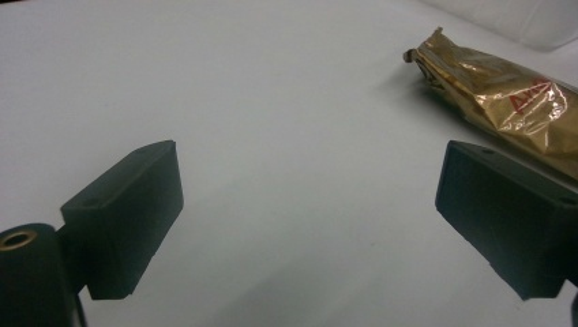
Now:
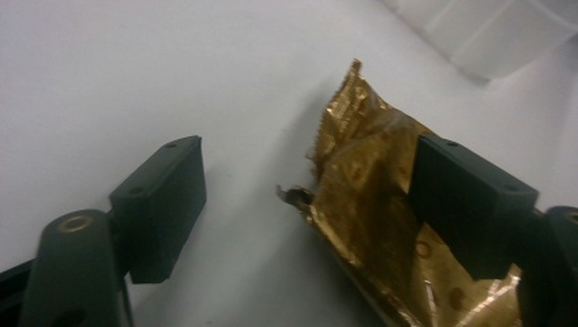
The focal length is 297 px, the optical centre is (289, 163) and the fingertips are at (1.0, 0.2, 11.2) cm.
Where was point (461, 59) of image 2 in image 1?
[527, 38]
